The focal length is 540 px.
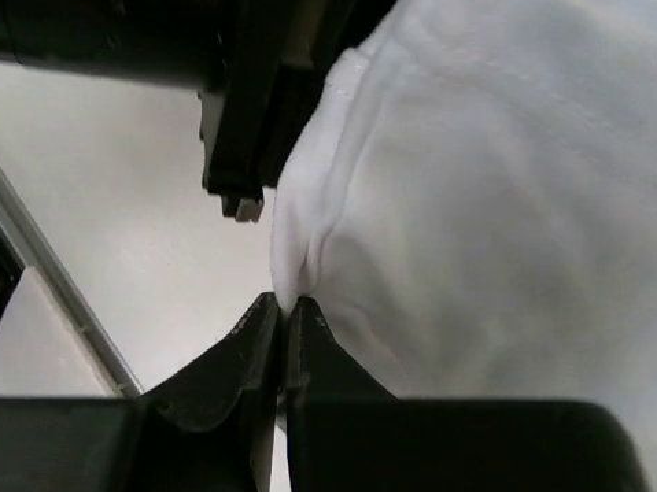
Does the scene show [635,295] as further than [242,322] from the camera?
Yes

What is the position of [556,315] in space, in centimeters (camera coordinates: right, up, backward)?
(8.5, -2.6, -20.2)

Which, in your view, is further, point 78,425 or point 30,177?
point 30,177

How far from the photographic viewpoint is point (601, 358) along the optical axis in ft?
0.646

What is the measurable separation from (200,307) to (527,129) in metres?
0.208

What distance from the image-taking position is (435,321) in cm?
22.3

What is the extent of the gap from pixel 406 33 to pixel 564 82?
2.45 inches

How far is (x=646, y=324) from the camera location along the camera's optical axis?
18.6cm

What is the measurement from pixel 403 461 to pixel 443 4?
0.668 feet

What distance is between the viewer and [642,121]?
0.177 meters

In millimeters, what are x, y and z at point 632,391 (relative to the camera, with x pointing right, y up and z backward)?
(109, -52, -193)

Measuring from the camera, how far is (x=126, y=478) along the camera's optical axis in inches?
1.41

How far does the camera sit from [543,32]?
7.48 inches

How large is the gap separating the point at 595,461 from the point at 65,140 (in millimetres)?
386

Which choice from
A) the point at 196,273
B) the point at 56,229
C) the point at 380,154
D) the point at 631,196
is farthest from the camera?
the point at 56,229

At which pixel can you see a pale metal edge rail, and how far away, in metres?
[15,218], 0.417 metres

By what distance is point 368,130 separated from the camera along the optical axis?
208mm

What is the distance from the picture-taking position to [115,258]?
35.3 cm
